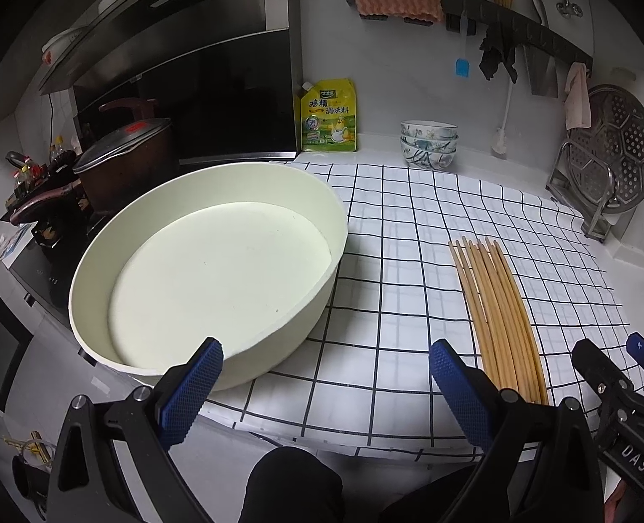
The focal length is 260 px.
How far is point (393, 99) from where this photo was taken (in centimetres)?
47.7

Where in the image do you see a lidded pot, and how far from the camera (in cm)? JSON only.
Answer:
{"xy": [124, 153], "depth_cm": 24.9}

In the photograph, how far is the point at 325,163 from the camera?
18.48 inches

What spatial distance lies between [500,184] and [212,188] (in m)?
0.579

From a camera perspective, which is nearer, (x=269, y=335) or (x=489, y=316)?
(x=269, y=335)

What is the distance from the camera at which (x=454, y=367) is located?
8.2 cm

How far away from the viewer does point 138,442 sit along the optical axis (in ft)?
0.137

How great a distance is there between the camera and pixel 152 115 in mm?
327

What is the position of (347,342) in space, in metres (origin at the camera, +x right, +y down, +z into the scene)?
(0.022, 0.069, 0.213)

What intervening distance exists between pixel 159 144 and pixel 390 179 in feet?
1.260

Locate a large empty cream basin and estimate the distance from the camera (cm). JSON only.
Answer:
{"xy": [209, 263], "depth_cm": 25.9}

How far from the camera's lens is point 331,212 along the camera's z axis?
24.8 cm

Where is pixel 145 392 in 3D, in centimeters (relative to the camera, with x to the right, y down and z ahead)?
(-5.9, 4.3, 6.2)

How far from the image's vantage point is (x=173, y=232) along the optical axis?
0.301 m

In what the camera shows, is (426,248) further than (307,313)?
Yes

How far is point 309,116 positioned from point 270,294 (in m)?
0.460

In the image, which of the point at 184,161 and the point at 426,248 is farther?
the point at 184,161

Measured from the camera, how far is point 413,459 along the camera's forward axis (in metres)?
0.142

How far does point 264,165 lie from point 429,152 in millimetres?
301
